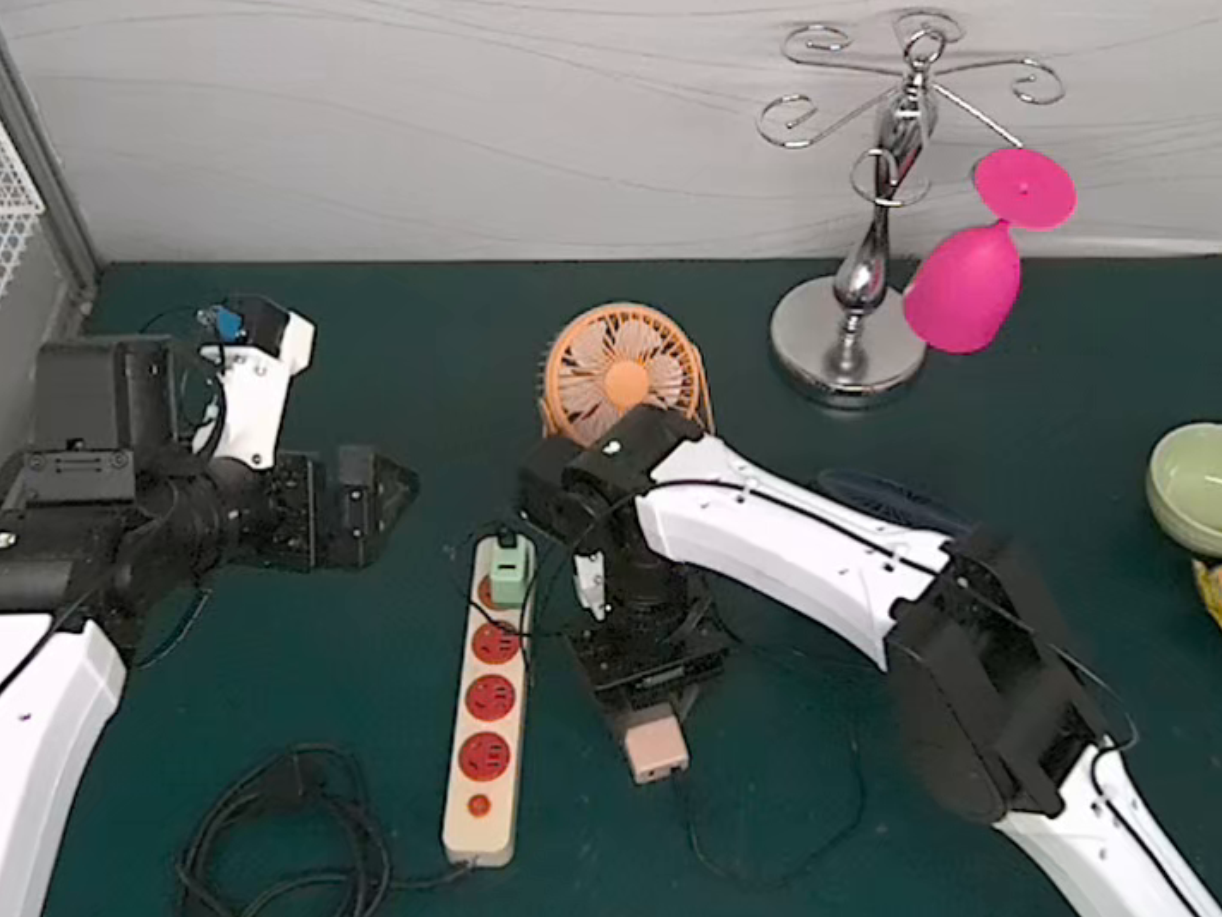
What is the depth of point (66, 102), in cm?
111.7
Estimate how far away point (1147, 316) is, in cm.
121.4
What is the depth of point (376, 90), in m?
1.100
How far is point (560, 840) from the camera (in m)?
0.882
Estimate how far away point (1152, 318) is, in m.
1.211
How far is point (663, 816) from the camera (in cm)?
89.2
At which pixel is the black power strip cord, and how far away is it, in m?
(326, 871), 0.840 m
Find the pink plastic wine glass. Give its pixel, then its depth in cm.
(963, 289), 99.9 cm
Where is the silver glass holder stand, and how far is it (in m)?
(846, 340), 1.162 m
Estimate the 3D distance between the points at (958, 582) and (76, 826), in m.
0.417
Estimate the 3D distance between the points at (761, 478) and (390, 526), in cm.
21.2
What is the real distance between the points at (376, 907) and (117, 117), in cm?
72.6
